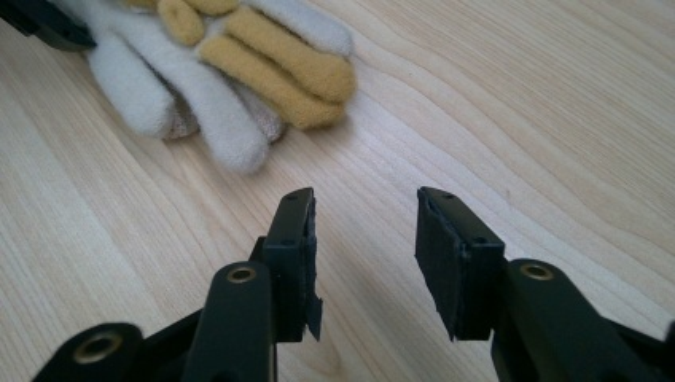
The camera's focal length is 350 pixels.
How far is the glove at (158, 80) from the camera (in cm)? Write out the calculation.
Physical size ~ 4.2 cm
Endpoints: (126, 122), (185, 46)
Apparent size = sqrt((185 - 126)**2 + (122 - 46)**2) = 96 px
Depth = focal length * physical size / apparent size = 350 * 4.2 / 96 = 15.3 cm
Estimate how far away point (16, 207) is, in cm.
15.3
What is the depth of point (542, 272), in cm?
6.7
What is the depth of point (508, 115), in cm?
16.7
